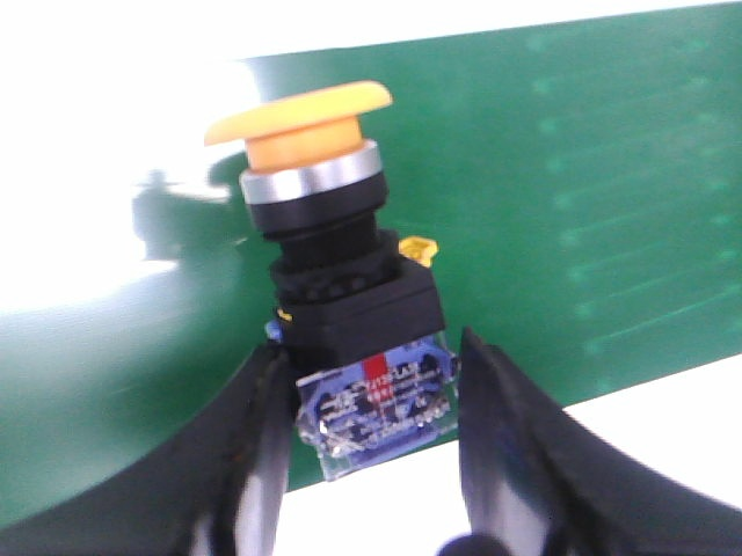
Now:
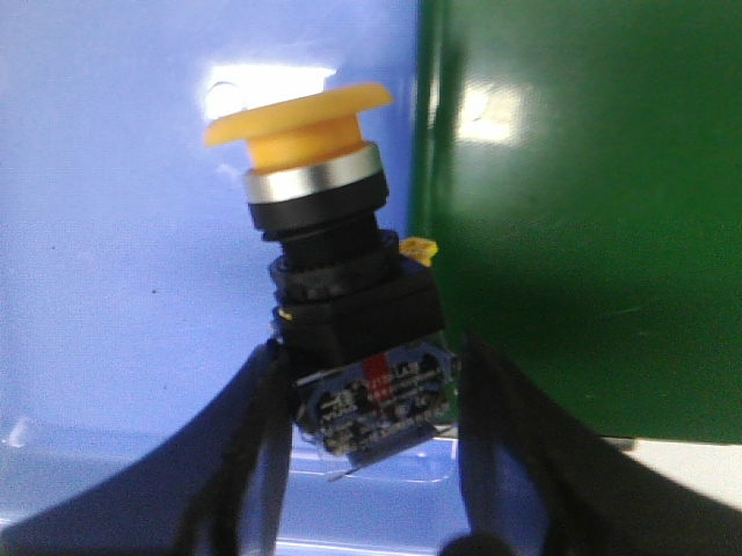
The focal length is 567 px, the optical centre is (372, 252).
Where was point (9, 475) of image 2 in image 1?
out of view
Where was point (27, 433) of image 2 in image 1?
out of view
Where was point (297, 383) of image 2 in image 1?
moved
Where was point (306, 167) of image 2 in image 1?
moved
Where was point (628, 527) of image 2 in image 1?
on the gripper
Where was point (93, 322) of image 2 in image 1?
out of view
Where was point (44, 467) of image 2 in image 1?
out of view
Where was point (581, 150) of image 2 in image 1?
out of view
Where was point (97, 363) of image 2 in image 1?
out of view
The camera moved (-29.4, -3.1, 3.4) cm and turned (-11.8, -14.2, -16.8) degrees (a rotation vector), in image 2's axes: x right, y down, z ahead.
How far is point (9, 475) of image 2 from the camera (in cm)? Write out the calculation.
Same point in image 1: out of view, so can't triangulate
Estimated depth ~ 25.8 cm
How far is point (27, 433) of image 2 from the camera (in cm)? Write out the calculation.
Same point in image 1: out of view, so can't triangulate
Estimated depth ~ 26.7 cm
